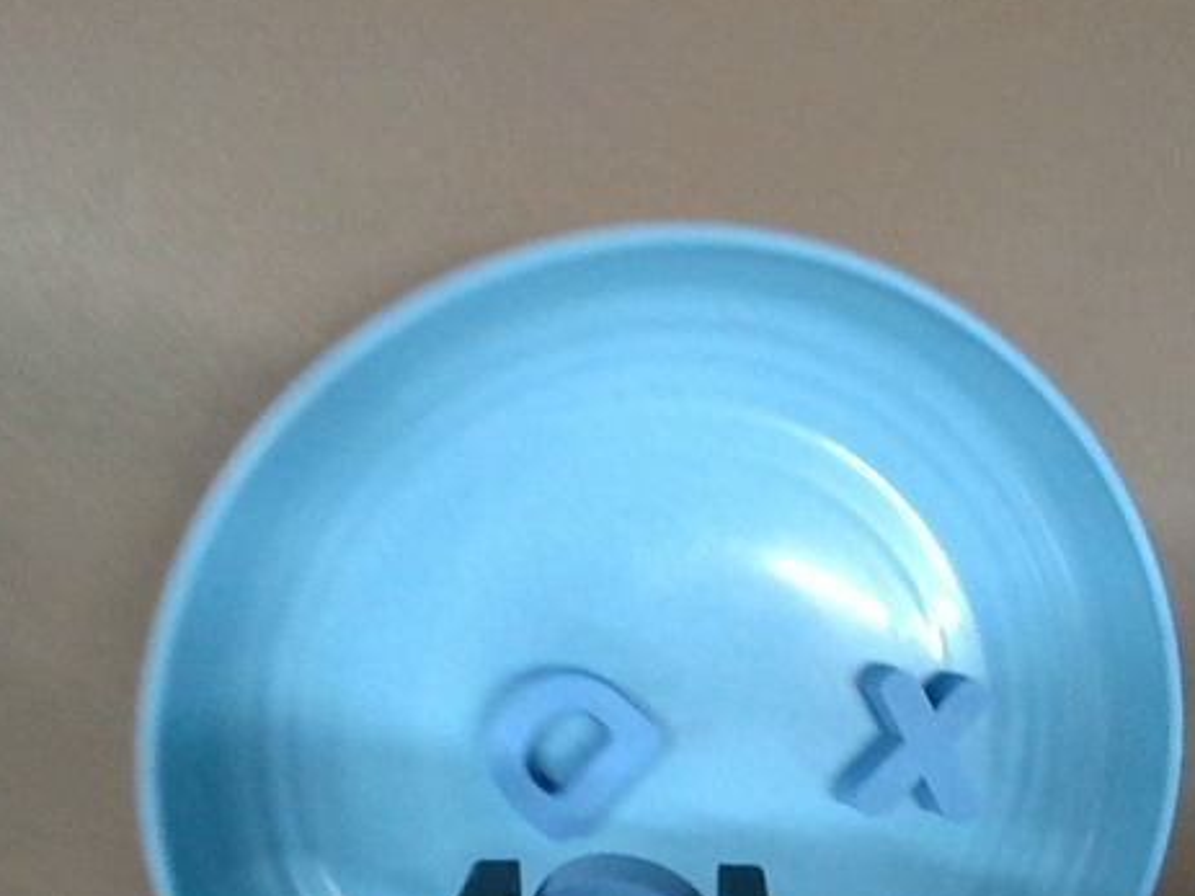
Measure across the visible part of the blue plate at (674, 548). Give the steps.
Actual span ≈ 19.4 cm
Edges: (152, 865), (1138, 527)
Apparent span = √((1138 - 152)² + (865 - 527)²) = 1042 px
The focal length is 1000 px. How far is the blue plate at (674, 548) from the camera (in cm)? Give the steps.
Distance = focal length × actual span / apparent span = 1000 × 19.4 / 1042 = 18.6 cm
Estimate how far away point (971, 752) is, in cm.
21.3
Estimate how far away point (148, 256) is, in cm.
19.0
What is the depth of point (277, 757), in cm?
19.1
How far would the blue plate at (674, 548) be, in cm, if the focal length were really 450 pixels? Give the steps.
Distance = focal length × actual span / apparent span = 450 × 19.4 / 1042 = 8.4 cm
